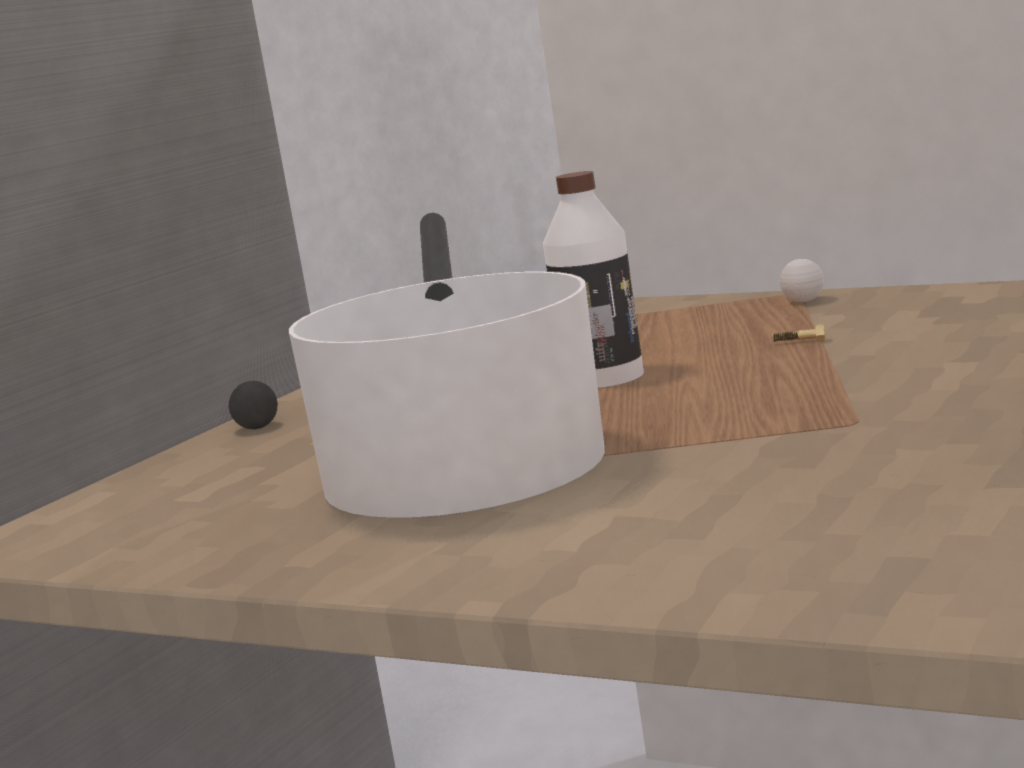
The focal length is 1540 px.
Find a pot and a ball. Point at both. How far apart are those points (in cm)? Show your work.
Pot: pixel (450, 389), depth: about 94.2 cm
Ball: pixel (801, 280), depth: about 138.5 cm
Gap across the image: about 31.3 cm
Depth gap = 138.5 - 94.2 = 44.3 cm
Straight-line distance = sqrt(gap across the image^2 + depth gap^2) = sqrt(31.3^2 + 44.3^2) = 54.2 cm
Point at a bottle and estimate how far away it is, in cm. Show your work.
Location: (604, 272)
Opposite edges: (574, 172), (604, 386)
Apparent size = sqrt((604 - 574)^2 + (386 - 172)^2) = 216 px
Physical size: about 16.9 cm
Distance from the camera = focal length * physical size / apparent size = 1540 * 16.9 / 216 = 120.5 cm
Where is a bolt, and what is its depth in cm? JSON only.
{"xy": [802, 334], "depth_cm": 125.4}
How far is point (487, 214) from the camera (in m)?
5.768
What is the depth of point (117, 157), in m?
1.531
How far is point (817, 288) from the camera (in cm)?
139.1
